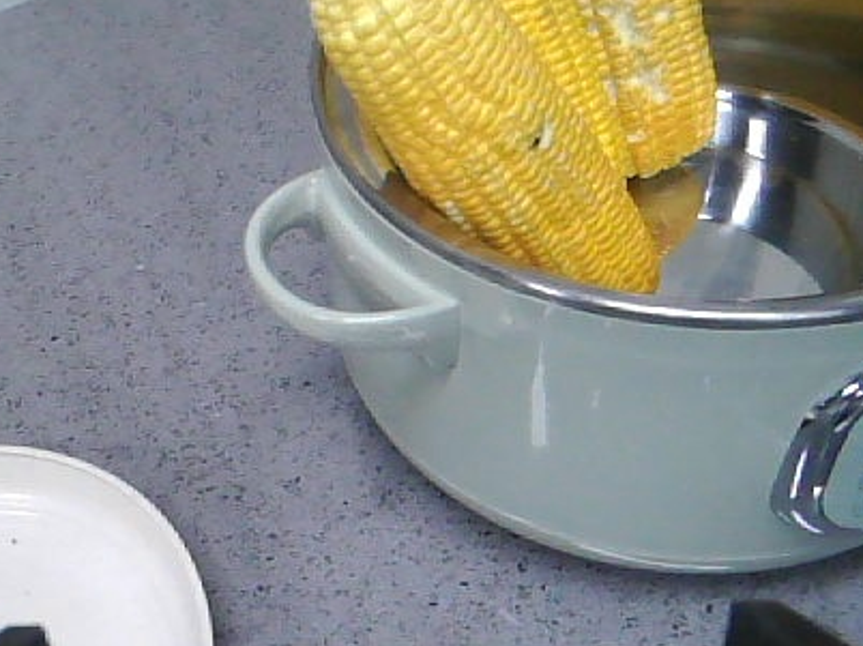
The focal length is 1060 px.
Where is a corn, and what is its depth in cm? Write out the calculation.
Location: (466, 108)
Edges: (402, 168), (546, 67)
Size in the image = √((546 - 402)² + (168 - 67)²) = 176 px
True size ≈ 4.7 cm
Distance = focal length × true size / size in the image = 1060 × 4.7 / 176 = 28.3 cm
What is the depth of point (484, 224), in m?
0.303
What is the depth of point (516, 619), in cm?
35.6
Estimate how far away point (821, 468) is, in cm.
28.0
